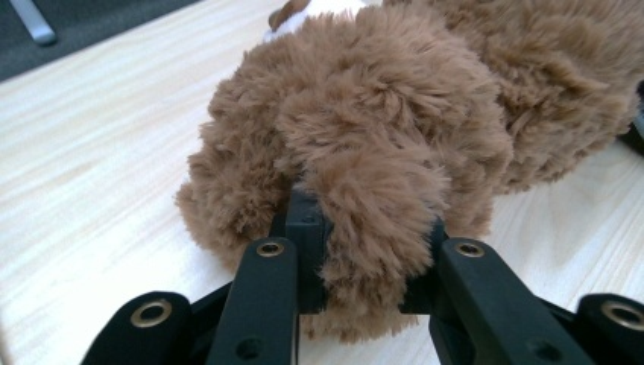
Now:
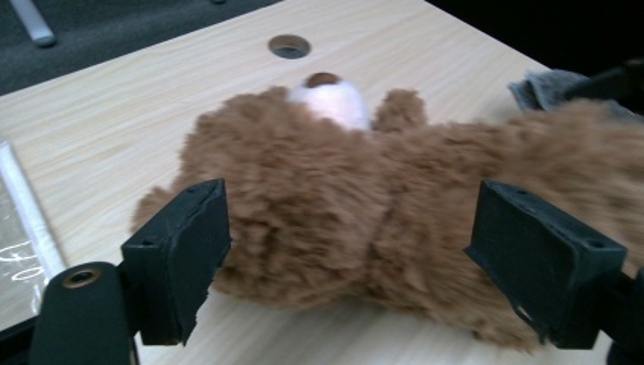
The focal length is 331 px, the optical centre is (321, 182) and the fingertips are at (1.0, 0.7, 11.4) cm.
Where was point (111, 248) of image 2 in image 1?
[66, 314]
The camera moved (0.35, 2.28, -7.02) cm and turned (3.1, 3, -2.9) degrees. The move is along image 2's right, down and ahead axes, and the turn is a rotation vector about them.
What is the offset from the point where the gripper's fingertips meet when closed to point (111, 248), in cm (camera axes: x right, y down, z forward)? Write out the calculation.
Same point in image 1: (66, 314)
Lens distortion: small
Without the rotation = (66, 314) rotated by (-3.1, -3, 2.9) degrees = (23, 327)
Shift in x = 23 − 111 = -88 px
Pixels from centre = 23 − 321 = -298 px
Depth = (focal length × move right − pixels from centre × move ahead) ÷ shift = (331 × 0.35 − (-298) × (-7.02)) ÷ (-88) = (115.85 − 2091.96) ÷ (-88) = -1976.11 ÷ (-88) = 22.5 cm
Right of the camera ≈ -14.5 cm
Down from the camera ≈ 4.5 cm
Offset = (right, down, depth) − fingertips = (-14.5, 4.5, 22.5) − (1.0, 0.7, 11.4) = (-15.5, 3.8, 11.1) cm
Between the fingers? no
